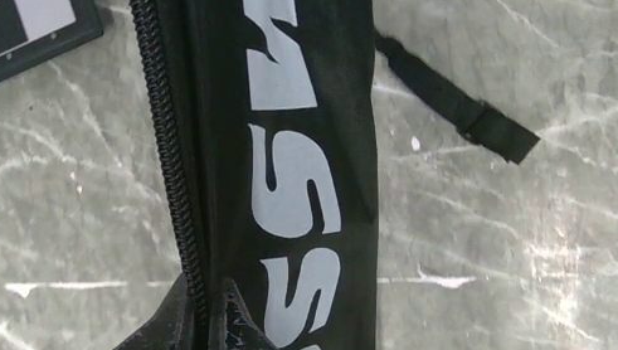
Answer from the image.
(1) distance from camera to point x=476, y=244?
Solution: 345 mm
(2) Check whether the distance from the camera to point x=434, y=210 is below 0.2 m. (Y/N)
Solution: N
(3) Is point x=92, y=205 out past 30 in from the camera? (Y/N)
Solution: N
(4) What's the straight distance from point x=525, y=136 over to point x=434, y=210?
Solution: 65 mm
